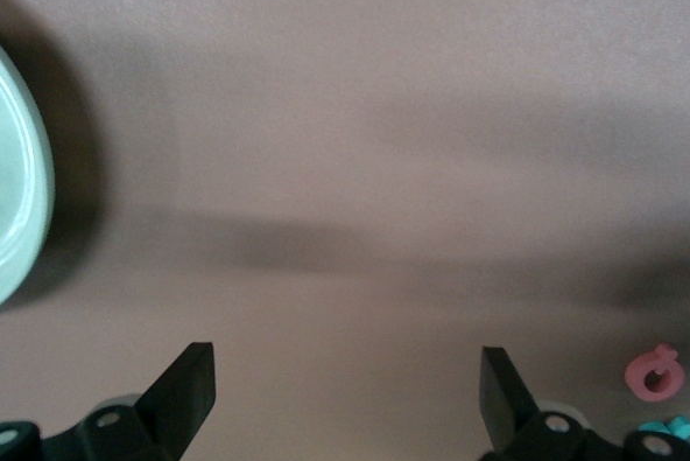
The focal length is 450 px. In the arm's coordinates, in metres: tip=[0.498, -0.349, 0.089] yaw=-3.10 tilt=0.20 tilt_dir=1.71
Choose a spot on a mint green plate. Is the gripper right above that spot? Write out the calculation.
Mint green plate: pixel (27, 174)
Going straight down, the gripper lands at: (354, 259)
Error right in the image ≈ -0.165 m
Error up in the image ≈ 0.056 m
Image right, in the arm's axes = (cos(yaw), sin(yaw)) = (cos(-3.10), sin(-3.10)) = (-0.999, -0.042)
Image up, in the arm's axes = (-sin(yaw), cos(yaw)) = (0.042, -0.999)
Move = error right × image right + error up × image up = -0.165 × (-0.999, -0.042) + 0.056 × (0.042, -0.999) = (0.167, -0.049) m
New position = tip + move = (0.498, -0.349) + (0.167, -0.049) = (0.665, -0.398) m
Length of the move = √(0.167² + (-0.049)²) = 0.174 m
Lined up (within 0.02 m)? 0.174 ≥ 0.02, so no
